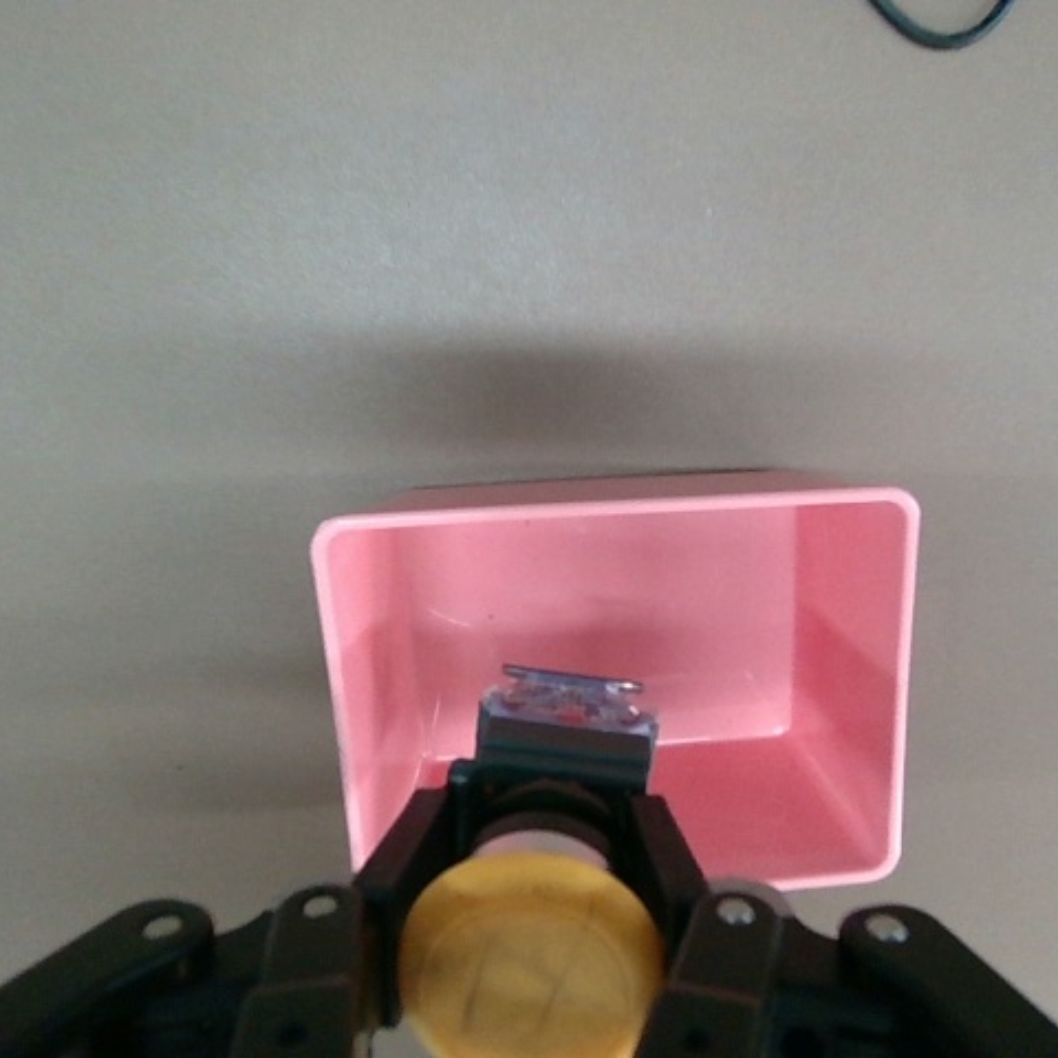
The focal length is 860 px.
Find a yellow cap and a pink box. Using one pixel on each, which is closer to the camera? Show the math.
Yellow cap: pixel (532, 953), depth ~ 11.6 cm
Pink box: pixel (746, 594), depth ~ 28.2 cm
Compare the depths: 11.6 < 28.2
Closer: yellow cap
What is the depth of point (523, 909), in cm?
11.7
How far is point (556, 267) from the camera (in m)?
0.254
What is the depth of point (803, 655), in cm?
27.8
